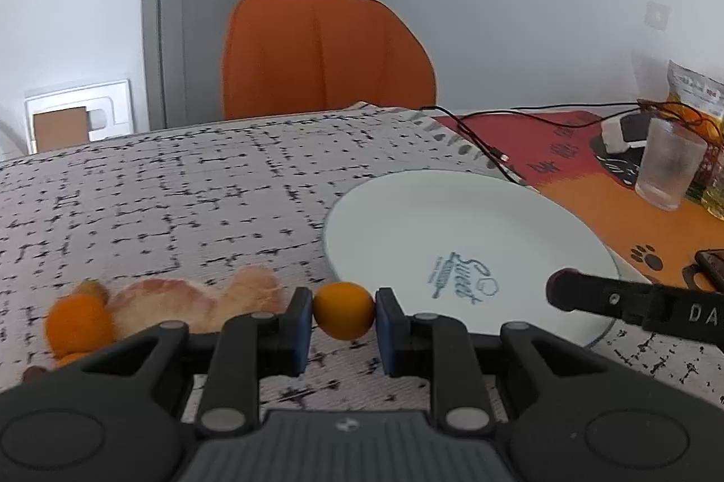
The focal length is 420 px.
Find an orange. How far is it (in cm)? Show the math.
Location: (342, 305)
Opposite edges: (343, 282), (343, 340)
Size in the image = 340 - 282 = 58 px
True size ≈ 2.0 cm
Depth = focal length * true size / size in the image = 420 * 2.0 / 58 = 14.5 cm
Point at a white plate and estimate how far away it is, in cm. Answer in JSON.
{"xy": [469, 248], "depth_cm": 31.1}
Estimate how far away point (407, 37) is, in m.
0.862
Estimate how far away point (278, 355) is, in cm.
9.3
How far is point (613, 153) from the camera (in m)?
0.560
